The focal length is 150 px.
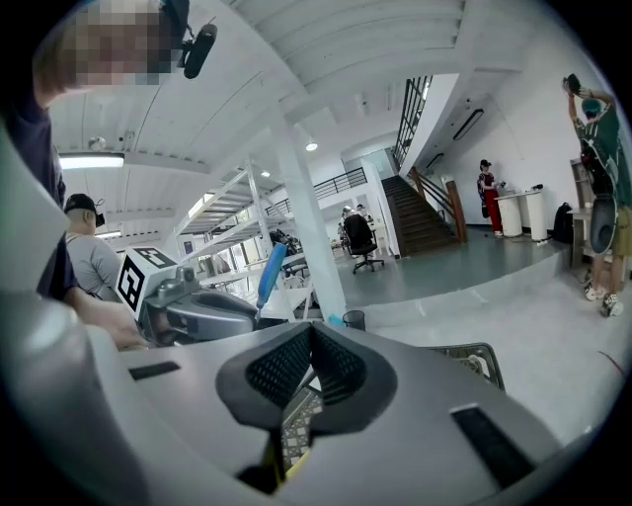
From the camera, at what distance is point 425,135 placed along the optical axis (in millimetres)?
2378

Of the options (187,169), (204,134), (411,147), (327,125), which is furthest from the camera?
(327,125)

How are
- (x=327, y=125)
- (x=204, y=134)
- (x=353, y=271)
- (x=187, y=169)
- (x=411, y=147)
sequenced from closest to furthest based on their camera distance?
(x=204, y=134), (x=187, y=169), (x=353, y=271), (x=411, y=147), (x=327, y=125)

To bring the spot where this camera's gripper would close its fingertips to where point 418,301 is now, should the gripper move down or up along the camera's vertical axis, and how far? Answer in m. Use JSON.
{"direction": "down", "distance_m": 0.473}

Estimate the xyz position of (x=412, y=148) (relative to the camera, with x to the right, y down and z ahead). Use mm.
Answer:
(2807, -2931, 3355)

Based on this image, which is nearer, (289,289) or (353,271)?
(289,289)

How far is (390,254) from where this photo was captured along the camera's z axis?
339.0 centimetres

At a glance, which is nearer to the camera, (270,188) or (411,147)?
(270,188)

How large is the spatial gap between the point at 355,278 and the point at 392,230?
4.386ft

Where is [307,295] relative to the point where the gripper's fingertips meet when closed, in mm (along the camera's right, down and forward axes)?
(-69, 417, 1431)

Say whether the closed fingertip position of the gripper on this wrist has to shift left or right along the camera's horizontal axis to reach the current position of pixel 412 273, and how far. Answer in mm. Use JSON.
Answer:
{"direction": "right", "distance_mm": 1436}

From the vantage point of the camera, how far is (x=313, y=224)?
4.874ft

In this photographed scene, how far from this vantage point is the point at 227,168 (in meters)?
2.032

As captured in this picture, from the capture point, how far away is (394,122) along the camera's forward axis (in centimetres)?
463.3

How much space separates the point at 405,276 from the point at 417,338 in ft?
3.307

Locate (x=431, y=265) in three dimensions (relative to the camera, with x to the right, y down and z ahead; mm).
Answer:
(1788, 229, 1953)

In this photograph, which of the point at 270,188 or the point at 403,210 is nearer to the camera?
the point at 270,188

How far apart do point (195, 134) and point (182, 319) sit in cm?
247.9

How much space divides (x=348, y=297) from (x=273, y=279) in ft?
6.298

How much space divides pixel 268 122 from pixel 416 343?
2.885 meters

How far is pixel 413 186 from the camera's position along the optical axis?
4994 mm

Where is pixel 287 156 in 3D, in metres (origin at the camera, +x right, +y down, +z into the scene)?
(-0.292, -1.021, 1.456)

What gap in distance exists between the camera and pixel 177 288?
0.153 metres

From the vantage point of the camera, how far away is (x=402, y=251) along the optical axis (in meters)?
2.846

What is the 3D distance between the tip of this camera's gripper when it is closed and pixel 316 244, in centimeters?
141.0

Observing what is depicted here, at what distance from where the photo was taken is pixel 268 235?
115.1cm

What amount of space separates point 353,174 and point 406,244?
541.8 centimetres
